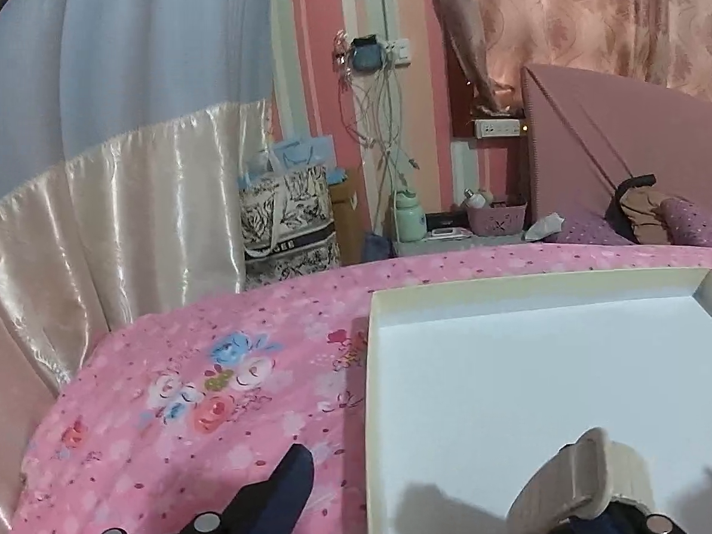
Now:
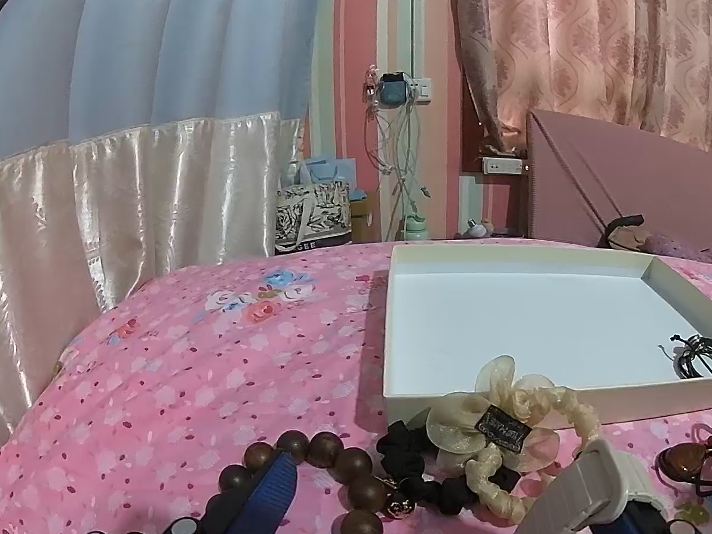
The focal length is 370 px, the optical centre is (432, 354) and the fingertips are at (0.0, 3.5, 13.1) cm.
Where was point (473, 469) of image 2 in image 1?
out of view
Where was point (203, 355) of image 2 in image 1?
[148, 502]
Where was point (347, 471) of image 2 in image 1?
out of view
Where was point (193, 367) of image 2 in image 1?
[145, 516]
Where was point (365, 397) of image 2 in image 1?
out of view
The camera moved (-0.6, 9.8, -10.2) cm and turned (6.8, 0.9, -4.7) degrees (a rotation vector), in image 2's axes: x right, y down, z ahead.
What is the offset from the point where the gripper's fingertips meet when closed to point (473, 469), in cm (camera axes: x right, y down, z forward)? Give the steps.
Match in image 1: out of view, so can't triangulate
Estimated depth ≈ 16.4 cm
Right of the camera ≈ 1.9 cm
Down from the camera ≈ 5.3 cm
From the fingertips = (right, down, depth) - fingertips = (1.9, 5.3, 16.4) - (0.0, 3.5, 13.1) = (1.9, 1.8, 3.3) cm
Between the fingers? no
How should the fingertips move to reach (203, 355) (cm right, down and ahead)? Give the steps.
Match in image 1: (148, 502)
Lens distortion: too large to triangulate
Estimated depth ≈ 26.0 cm
Right of the camera ≈ -18.6 cm
Down from the camera ≈ 0.1 cm
From the fingertips = (right, down, depth) - fingertips = (-18.6, 0.1, 26.0) - (0.0, 3.5, 13.1) = (-18.6, -3.4, 12.9) cm
Between the fingers? no
